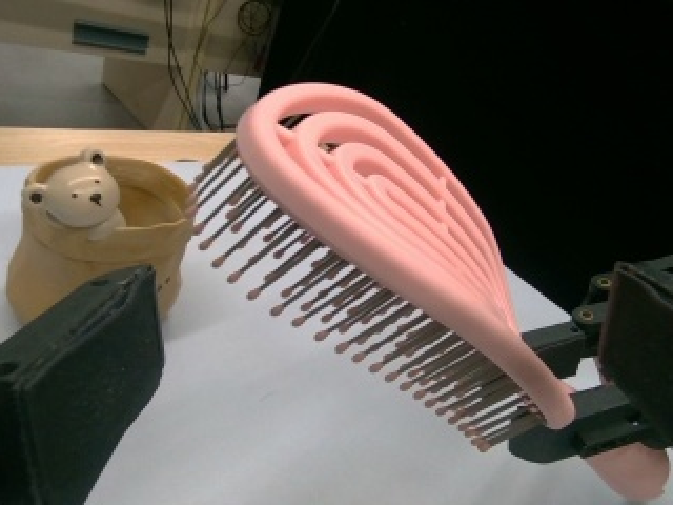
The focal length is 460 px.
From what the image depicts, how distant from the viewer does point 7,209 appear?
0.29 metres

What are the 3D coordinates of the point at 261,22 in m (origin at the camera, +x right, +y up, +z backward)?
(-0.264, 0.814, -1.605)

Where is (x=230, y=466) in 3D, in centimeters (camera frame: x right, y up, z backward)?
(-5.1, -10.3, -21.8)

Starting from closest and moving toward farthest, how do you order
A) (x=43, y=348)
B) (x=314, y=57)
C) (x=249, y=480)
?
(x=43, y=348) → (x=249, y=480) → (x=314, y=57)

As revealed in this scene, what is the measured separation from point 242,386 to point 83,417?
199 millimetres

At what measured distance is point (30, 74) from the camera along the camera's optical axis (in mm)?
1732

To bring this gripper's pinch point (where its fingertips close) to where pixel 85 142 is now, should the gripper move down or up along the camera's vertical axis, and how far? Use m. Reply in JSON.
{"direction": "up", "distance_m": 0.111}

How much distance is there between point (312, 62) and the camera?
138.5 cm

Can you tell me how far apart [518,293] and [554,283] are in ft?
2.55

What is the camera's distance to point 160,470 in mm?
204

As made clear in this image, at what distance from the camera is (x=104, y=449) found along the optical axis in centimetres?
7.1

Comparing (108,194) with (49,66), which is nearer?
(108,194)

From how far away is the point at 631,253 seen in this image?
1.02m

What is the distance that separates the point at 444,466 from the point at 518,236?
3.449 ft

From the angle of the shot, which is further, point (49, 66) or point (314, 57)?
point (49, 66)

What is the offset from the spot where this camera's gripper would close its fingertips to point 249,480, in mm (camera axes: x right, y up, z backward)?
(-50, -101, -102)

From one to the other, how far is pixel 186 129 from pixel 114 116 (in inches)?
11.66

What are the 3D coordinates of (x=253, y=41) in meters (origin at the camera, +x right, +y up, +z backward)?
(-0.298, 0.760, -1.633)

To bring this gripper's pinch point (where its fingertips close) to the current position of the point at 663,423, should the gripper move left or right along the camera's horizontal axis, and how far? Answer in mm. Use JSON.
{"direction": "right", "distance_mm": 46}

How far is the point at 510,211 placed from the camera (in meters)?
1.23

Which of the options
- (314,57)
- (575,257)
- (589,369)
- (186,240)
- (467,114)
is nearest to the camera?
(186,240)

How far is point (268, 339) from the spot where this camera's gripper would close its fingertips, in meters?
0.19

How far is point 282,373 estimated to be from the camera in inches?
10.87

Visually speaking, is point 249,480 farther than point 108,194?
Yes

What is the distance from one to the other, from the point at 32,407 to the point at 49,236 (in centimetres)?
16.8

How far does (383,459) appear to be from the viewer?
0.26m

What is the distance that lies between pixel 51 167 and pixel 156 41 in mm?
1400
